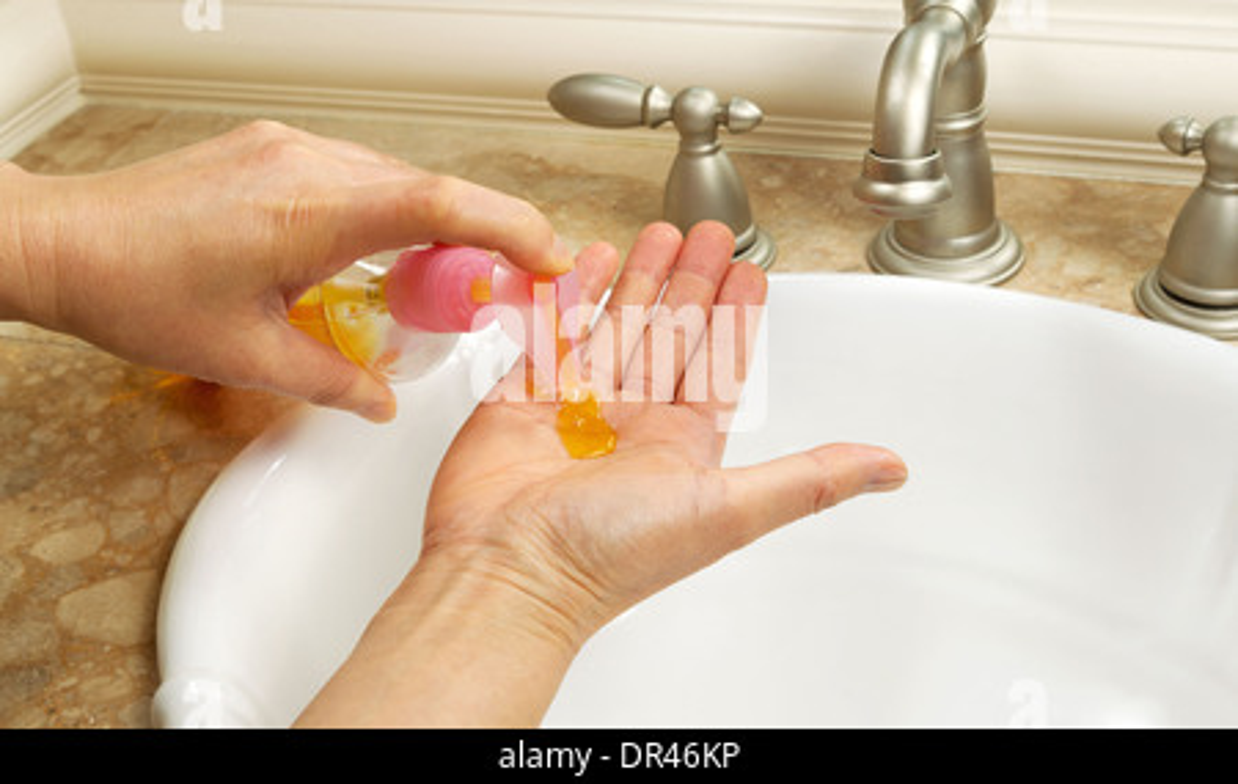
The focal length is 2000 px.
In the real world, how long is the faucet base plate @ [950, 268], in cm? 5.7 cm.
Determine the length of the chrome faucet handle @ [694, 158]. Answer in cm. 9.7 cm.
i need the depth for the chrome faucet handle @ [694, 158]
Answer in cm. 75.1 cm.
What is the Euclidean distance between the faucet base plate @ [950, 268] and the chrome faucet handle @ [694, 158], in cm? 10.4 cm.
